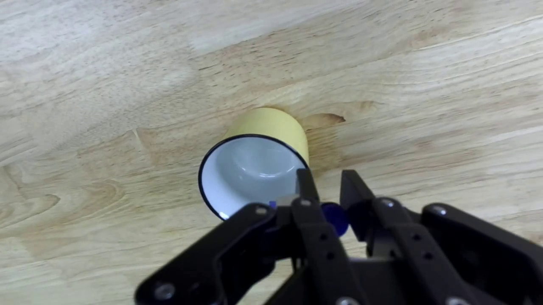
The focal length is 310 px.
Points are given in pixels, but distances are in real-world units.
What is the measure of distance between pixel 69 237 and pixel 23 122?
0.172 m

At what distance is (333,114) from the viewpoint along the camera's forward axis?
1.023 ft

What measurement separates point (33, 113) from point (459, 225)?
0.418 meters

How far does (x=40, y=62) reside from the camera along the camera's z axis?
0.322 m

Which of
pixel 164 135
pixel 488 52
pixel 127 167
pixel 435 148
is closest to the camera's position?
pixel 488 52

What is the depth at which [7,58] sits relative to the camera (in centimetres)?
32.4

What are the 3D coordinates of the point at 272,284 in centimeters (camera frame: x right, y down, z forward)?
(0.0, 18.3, 43.5)

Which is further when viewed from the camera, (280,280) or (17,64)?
(280,280)

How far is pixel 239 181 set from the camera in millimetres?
323

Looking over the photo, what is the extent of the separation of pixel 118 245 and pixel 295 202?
15.40 inches

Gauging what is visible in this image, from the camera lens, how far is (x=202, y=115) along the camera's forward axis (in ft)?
1.078

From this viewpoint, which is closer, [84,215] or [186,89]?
[186,89]

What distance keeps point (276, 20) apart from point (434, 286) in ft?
0.843

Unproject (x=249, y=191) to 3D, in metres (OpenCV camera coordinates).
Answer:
(-0.024, 0.039, 0.322)

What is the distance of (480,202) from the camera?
1.111ft

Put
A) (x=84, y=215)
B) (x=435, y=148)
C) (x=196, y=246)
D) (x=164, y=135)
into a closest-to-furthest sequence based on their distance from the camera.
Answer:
(x=196, y=246) → (x=435, y=148) → (x=164, y=135) → (x=84, y=215)

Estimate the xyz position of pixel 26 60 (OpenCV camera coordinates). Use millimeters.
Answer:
(-256, -97, 323)

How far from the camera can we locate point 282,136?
25.1 centimetres

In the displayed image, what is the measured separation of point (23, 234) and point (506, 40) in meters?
0.619

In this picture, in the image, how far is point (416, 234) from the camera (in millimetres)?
98

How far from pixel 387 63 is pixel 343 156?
10.2cm

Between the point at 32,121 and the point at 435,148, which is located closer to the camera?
the point at 435,148

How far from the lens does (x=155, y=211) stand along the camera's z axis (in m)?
0.395
